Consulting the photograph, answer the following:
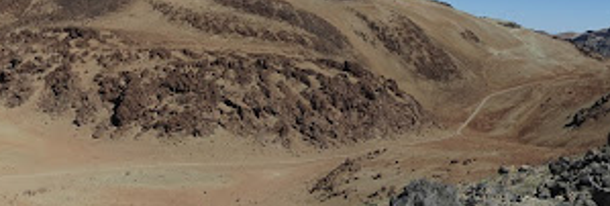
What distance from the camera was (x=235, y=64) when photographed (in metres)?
41.1

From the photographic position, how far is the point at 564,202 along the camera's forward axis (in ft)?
33.4

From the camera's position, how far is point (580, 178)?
11.4 meters

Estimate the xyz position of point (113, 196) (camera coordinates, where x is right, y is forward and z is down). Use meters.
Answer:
(-7.59, 25.86, 3.72)

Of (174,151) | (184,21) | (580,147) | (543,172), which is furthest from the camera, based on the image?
(184,21)

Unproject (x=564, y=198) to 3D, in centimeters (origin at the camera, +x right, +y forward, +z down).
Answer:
(431, 1077, 159)

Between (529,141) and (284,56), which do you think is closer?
(529,141)

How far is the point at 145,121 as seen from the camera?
36337 millimetres

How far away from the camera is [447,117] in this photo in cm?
4766

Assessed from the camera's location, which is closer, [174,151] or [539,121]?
[174,151]

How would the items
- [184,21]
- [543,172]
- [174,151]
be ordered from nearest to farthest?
1. [543,172]
2. [174,151]
3. [184,21]

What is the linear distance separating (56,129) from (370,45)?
92.8 feet

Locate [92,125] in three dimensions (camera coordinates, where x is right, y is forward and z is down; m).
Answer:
(-12.01, 37.09, 1.27)

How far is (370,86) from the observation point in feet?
144

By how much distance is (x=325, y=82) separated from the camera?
42.1 m

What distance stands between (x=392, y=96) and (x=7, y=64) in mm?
25710

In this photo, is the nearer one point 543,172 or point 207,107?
point 543,172

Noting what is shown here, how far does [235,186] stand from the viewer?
28935 mm

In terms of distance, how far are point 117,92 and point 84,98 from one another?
6.27 ft

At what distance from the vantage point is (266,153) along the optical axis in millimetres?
35289

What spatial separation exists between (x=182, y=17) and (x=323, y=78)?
14.1m

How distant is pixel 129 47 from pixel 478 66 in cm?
3198

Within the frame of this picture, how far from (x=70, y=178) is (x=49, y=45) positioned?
61.3 feet
